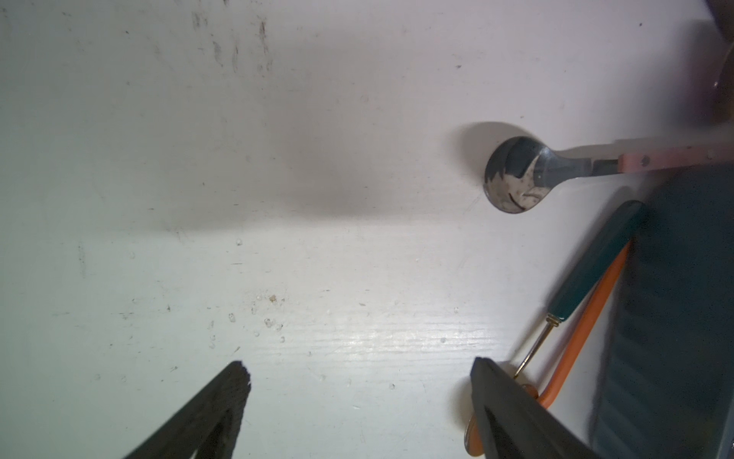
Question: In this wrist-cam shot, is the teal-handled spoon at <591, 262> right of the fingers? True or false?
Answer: True

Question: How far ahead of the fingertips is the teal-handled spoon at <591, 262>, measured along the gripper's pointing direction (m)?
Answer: Along where the gripper points, the separation between its tips and the teal-handled spoon at <591, 262> is 0.074 m.

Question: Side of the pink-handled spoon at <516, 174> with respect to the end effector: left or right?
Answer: Relative to the gripper, the pink-handled spoon at <516, 174> is on the right.

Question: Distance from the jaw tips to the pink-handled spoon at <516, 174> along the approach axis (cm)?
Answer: The forward offset of the pink-handled spoon at <516, 174> from the gripper's fingertips along the tool axis is 6.4 cm.

